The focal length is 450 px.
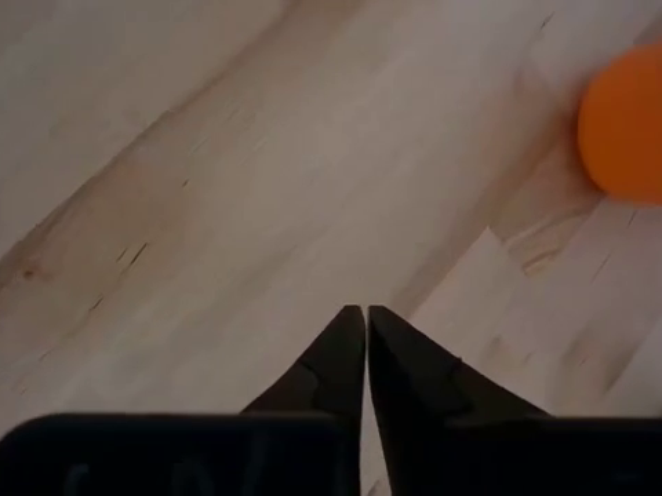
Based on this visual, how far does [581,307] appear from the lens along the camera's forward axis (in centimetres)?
25.6

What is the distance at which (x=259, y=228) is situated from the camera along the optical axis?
0.185 meters

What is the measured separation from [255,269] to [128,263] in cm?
4.9

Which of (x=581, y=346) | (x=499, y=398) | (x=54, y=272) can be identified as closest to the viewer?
(x=499, y=398)

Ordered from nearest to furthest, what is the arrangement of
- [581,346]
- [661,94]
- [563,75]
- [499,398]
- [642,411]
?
[499,398], [661,94], [563,75], [581,346], [642,411]

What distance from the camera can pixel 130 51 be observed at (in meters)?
0.162

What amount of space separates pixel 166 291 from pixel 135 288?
11 millimetres

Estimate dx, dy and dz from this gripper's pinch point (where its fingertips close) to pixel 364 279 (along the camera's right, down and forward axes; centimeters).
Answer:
(0.6, -0.6, 9.5)

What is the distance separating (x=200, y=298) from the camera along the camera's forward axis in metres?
0.178

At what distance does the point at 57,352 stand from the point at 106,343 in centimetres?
1.7

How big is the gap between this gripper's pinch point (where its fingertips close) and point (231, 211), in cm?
9.3

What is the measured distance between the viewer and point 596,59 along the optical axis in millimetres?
245

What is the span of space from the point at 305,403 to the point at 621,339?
0.917ft

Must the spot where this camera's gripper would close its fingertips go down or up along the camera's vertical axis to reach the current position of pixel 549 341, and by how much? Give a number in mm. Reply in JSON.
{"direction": "down", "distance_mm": 32}

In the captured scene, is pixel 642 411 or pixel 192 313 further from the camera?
pixel 642 411

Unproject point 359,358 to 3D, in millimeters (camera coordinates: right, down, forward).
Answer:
(5, 19, 75)

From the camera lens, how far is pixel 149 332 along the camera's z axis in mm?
172

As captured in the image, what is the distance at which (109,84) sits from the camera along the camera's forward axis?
16.0cm

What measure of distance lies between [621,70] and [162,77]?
21.3 centimetres

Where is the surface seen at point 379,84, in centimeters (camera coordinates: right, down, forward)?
(2.2, -7.3, 19.9)

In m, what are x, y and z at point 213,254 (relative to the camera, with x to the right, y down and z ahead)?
(-0.047, 0.003, 0.179)

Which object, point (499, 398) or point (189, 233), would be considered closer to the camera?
point (499, 398)

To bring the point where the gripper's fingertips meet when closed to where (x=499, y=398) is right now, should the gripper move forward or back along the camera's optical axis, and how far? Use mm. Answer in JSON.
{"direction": "back", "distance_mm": 47}

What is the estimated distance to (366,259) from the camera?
0.204 metres

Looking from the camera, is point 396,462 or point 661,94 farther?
point 661,94

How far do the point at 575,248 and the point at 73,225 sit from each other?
24.8 cm

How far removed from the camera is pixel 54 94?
15.4cm
